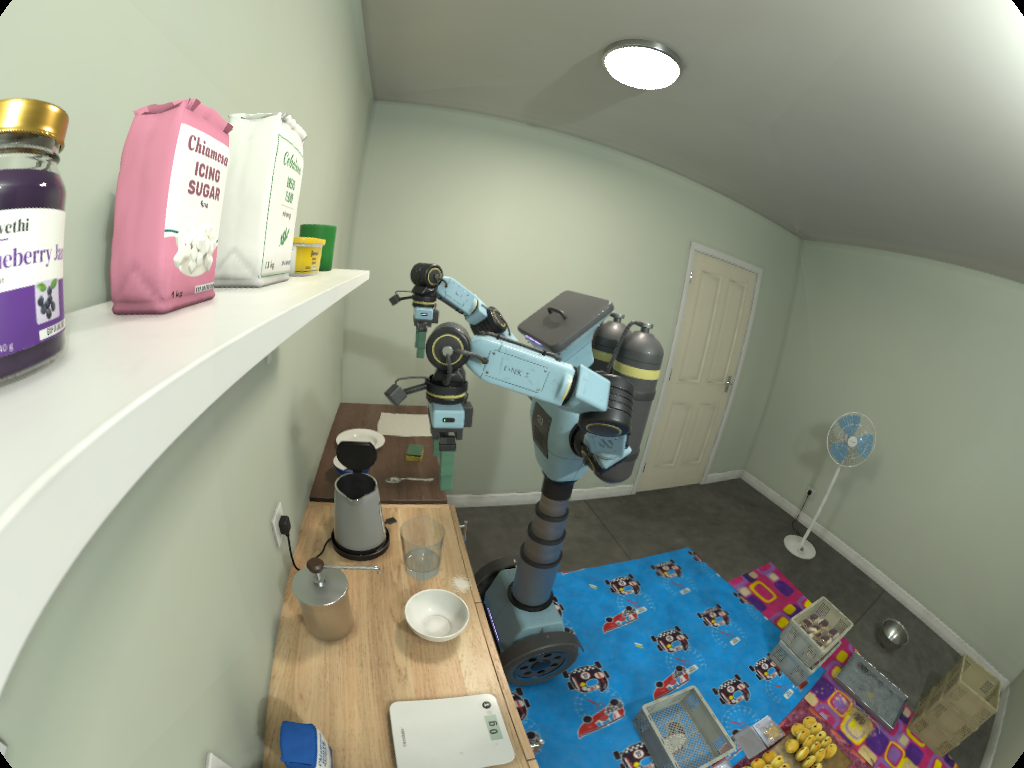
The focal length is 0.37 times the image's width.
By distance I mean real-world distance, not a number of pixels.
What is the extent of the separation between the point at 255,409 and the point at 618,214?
2237 mm

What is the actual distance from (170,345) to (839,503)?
3.792 m

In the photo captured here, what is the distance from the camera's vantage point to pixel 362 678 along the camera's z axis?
59.3 centimetres

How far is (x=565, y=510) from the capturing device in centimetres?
125.7

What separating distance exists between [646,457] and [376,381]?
210.8cm

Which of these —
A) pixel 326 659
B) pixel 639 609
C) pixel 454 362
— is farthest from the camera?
pixel 639 609

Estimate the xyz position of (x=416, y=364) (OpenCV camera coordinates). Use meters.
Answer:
(-0.551, -0.113, 2.145)

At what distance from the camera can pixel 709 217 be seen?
2362mm

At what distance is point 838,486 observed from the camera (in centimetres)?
231.6

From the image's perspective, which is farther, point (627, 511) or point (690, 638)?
point (627, 511)

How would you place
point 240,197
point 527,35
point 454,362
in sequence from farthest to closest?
point 527,35 → point 454,362 → point 240,197

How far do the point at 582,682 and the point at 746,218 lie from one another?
3303 mm

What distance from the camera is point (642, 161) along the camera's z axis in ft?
6.874

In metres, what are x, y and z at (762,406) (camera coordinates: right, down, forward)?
(2.477, 0.223, 3.195)

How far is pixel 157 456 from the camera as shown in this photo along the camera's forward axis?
0.261 ft

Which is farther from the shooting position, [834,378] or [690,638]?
[834,378]

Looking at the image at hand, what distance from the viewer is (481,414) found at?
2364 mm

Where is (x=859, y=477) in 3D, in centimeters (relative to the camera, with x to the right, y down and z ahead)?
(285.2, 76.7, 212.7)

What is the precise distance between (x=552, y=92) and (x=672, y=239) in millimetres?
1365

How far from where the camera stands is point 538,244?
211.1 centimetres

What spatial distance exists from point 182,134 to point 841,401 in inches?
148.11

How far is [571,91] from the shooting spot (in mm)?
1352

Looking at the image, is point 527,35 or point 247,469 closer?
point 247,469
